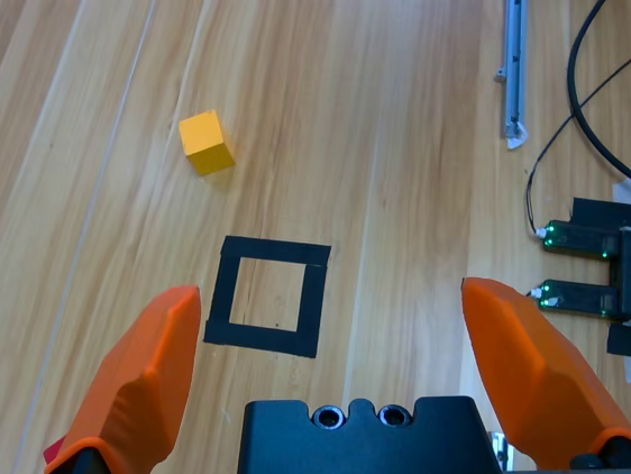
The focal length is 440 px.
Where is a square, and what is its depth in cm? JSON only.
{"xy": [272, 252], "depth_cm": 41.0}
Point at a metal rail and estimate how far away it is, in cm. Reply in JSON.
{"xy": [515, 70], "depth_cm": 40.9}
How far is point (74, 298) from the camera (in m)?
0.431
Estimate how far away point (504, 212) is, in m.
0.384
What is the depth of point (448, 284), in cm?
37.5
